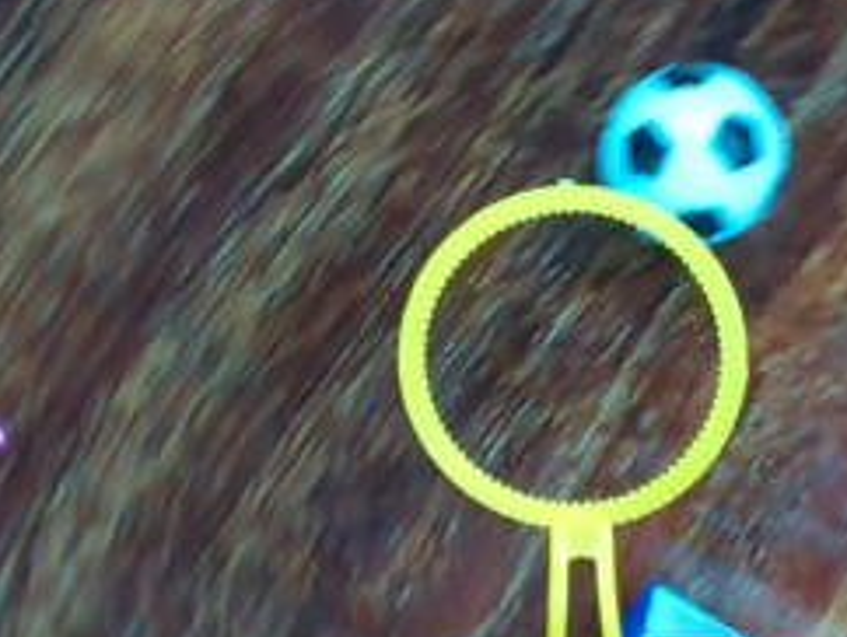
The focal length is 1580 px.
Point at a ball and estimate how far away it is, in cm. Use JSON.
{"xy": [694, 145], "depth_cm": 29.4}
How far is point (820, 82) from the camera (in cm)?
32.7
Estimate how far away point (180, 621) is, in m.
0.343
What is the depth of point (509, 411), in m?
0.336
